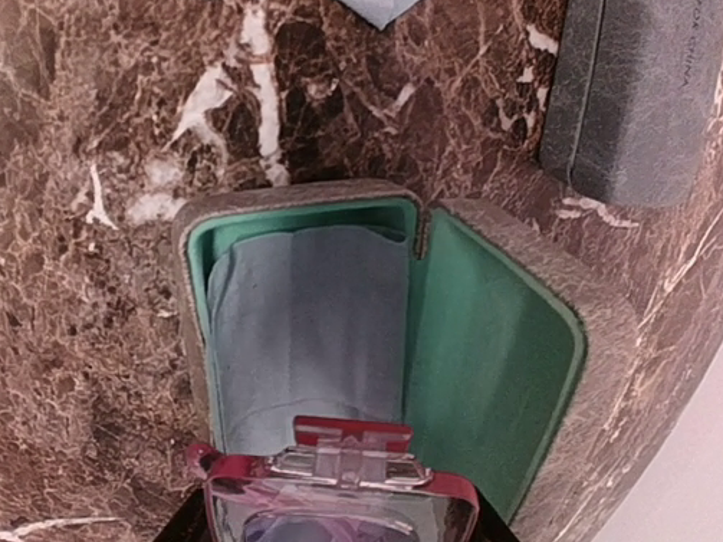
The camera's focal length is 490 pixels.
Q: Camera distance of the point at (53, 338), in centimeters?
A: That's 11.6 centimeters.
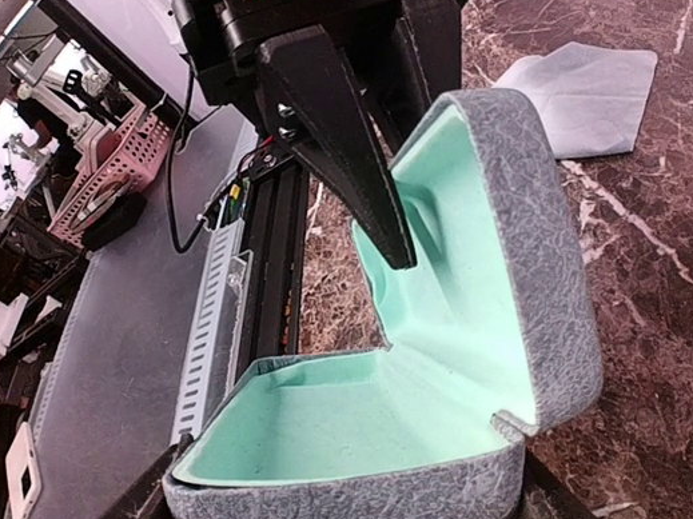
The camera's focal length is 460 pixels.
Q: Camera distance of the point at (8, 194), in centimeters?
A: That's 269.9 centimeters.
